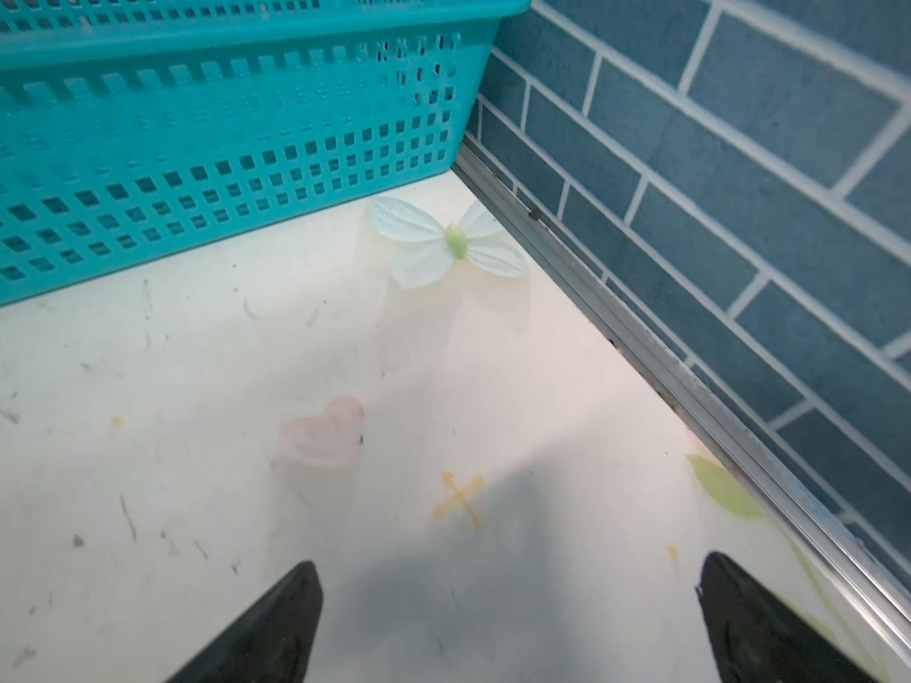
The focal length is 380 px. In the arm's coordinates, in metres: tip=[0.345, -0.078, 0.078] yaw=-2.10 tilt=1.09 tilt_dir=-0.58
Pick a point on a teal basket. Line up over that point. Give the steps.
Teal basket: at (152, 126)
Where the gripper would land: (482, 603)
Error right in the image ≈ -0.145 m
Error up in the image ≈ 0.150 m
Image right, in the arm's axes = (cos(yaw), sin(yaw)) = (cos(-2.10), sin(-2.10)) = (-0.505, -0.863)
Image up, in the arm's axes = (-sin(yaw), cos(yaw)) = (0.863, -0.505)
Move = error right · image right + error up · image up = -0.145 · (-0.505, -0.863) + 0.150 · (0.863, -0.505) = (0.203, 0.049) m
Goal = tip + move = (0.345, -0.078) + (0.203, 0.049) = (0.548, -0.029) m
Distance to move = √(0.203² + 0.049²) = 0.209 m
Already lined up (within 0.02 m)? 0.209 ≥ 0.02, so no
